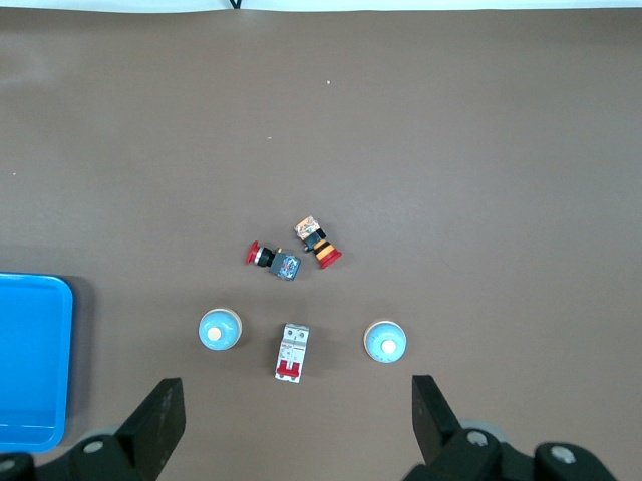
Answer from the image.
1. What distance is the white circuit breaker at [295, 335] from the robot's fingertips? In centimeters, please. Say it as you would aloud.
Forty-one centimetres.
